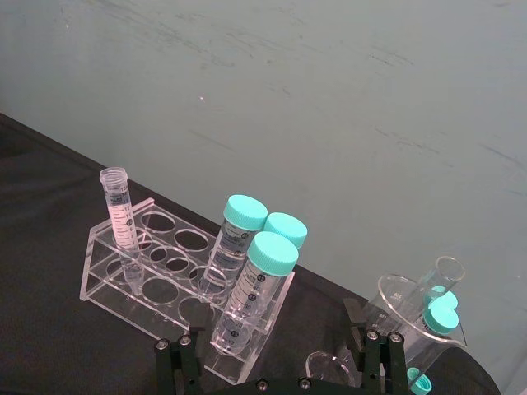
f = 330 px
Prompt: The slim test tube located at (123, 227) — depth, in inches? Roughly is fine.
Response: Estimated at 10 inches.

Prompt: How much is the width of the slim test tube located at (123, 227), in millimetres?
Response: It's about 16 millimetres across.

